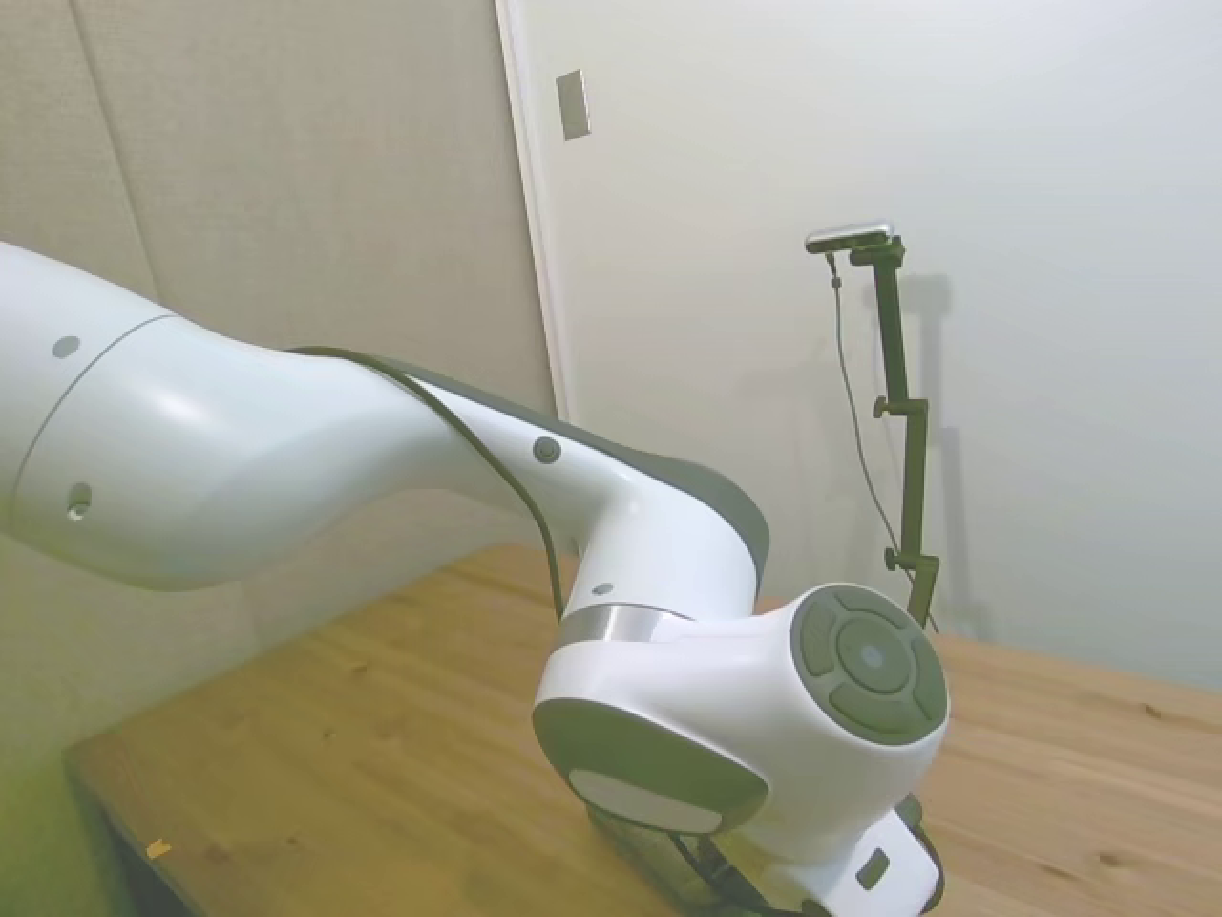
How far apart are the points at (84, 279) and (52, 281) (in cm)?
1.3
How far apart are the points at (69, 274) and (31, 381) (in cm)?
5.6
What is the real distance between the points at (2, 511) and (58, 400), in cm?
5.0
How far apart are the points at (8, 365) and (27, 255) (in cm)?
6.1
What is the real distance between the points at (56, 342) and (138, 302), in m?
0.040
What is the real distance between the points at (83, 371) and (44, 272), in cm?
5.2
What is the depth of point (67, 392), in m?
0.268
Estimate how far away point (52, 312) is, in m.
0.277
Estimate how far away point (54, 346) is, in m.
0.271
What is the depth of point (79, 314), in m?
0.281
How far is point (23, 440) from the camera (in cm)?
26.5
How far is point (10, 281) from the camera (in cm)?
27.8
